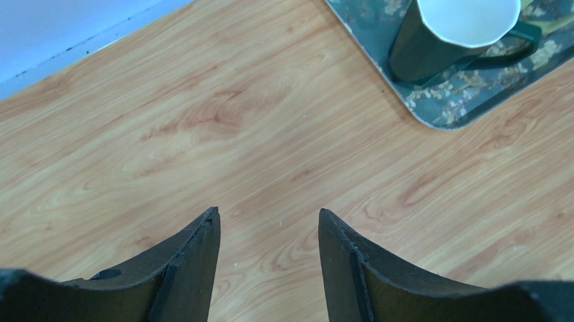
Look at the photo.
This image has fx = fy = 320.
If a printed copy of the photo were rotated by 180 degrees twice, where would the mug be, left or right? right
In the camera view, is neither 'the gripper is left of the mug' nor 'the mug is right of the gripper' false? yes
